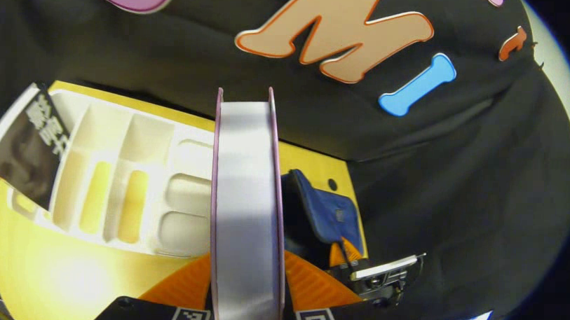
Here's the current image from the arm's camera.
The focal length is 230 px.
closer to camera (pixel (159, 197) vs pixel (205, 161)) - Pixel (159, 197).
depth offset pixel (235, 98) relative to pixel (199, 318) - 46.5 cm.
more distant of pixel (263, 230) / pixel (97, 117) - Pixel (97, 117).
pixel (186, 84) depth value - 45.3 cm.
